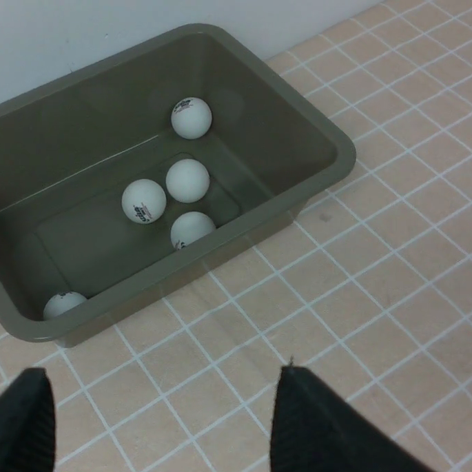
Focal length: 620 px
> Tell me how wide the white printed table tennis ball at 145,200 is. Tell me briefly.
Maybe 3.9 cm.
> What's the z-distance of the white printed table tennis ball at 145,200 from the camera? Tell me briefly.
The white printed table tennis ball at 145,200 sits about 54.5 cm away.
